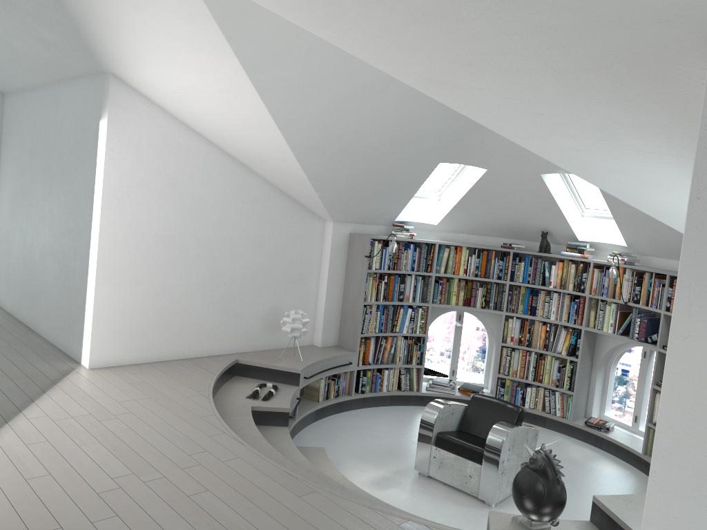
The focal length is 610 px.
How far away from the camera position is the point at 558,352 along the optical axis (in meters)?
7.19

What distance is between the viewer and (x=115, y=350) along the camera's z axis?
5600 millimetres

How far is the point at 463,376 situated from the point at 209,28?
879 inches

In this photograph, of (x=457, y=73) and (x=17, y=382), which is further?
(x=17, y=382)

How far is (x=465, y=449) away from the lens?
5.30 meters

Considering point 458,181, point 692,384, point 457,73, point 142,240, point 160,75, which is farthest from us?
point 458,181

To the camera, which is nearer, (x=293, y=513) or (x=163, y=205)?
(x=293, y=513)

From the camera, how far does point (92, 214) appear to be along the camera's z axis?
215 inches

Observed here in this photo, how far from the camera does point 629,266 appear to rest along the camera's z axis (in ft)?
21.5

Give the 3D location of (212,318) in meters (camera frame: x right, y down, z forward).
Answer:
(-1.44, 0.74, 6.26)

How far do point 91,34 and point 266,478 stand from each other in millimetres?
3474

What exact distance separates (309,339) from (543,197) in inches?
123

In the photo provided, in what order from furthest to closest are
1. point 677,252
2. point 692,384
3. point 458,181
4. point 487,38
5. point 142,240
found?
point 458,181 > point 677,252 > point 142,240 > point 487,38 > point 692,384

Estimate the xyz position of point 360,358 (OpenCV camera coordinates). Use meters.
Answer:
(0.08, 1.32, 7.22)

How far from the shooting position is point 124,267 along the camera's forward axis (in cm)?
556

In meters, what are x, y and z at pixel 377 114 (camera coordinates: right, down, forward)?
(0.20, -1.11, 5.17)

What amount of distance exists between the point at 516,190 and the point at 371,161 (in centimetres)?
188

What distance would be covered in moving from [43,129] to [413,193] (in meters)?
4.04

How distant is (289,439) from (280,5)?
3.55m

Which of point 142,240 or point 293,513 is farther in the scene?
point 142,240

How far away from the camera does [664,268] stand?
658 cm

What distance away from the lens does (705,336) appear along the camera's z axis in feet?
7.28

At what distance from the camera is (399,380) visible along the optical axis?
24.8 feet
